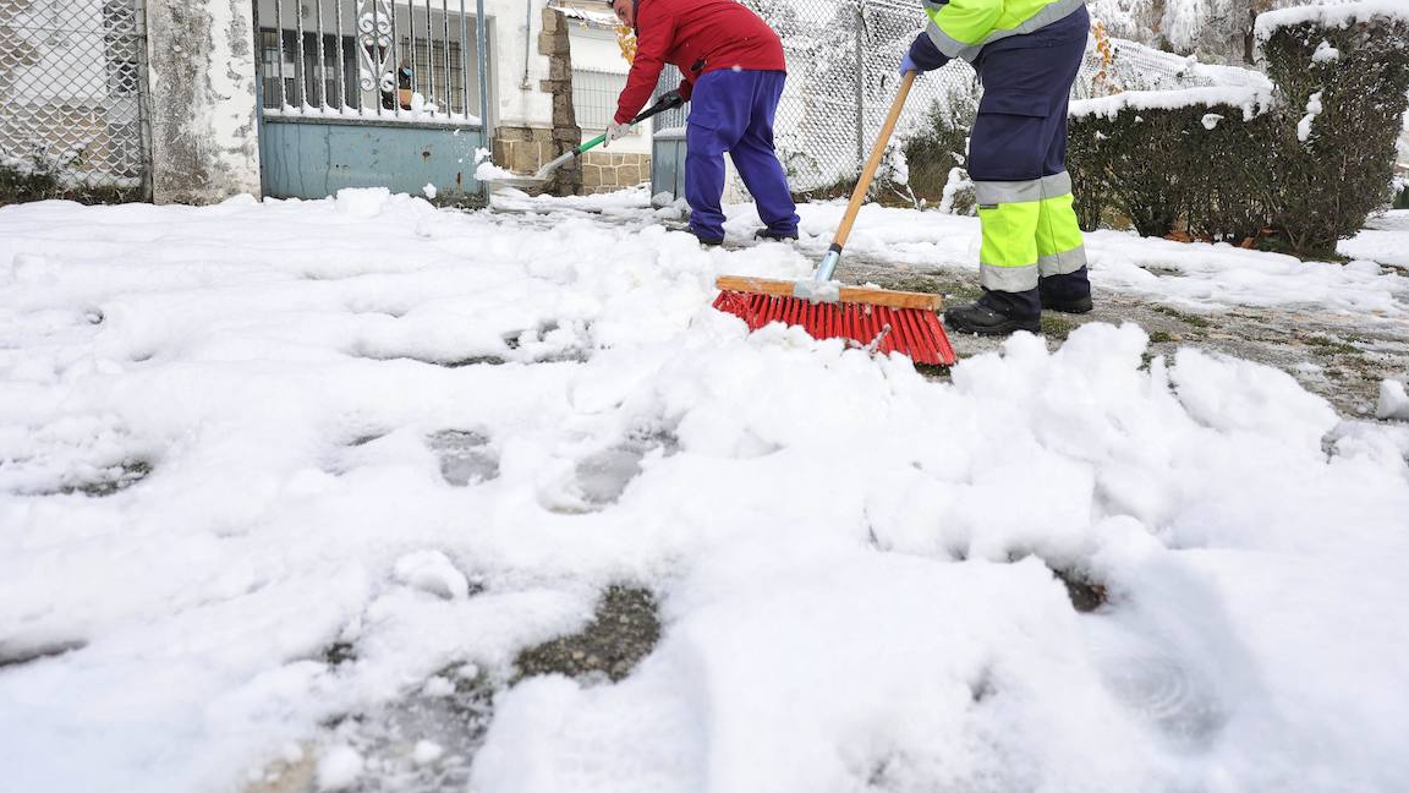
Given 3 m, is the navy work trousers located at (x=741, y=138) nearer the camera than that?
(A) No
(B) Yes
=> (A)
Need the closer of the surface at (x=407, y=174) and the fence post located at (x=137, y=12) to the camera.
(A) the fence post located at (x=137, y=12)
(B) the surface at (x=407, y=174)
=> (A)
Depth estimate for the surface at (x=403, y=114), please.
(A) 10.3 m
(B) 2.8 m
(C) 5.4 m
(D) 19.6 m
=> (C)
Report the depth value at the surface at (x=1293, y=52).
(A) 8.7 m
(B) 4.9 m
=> (B)
Estimate the distance from the camera to the surface at (x=279, y=136).
(A) 5.2 m
(B) 10.4 m
=> (A)
Measure the straight-line distance from the navy work trousers located at (x=741, y=138) to the fence post located at (x=137, y=12).
(A) 3.0 m
(B) 1.5 m
(C) 5.7 m
=> (A)
Between the surface at (x=403, y=114) and the surface at (x=279, y=136), how far is it?
(A) 0.6 m
(B) 1.0 m
=> (A)
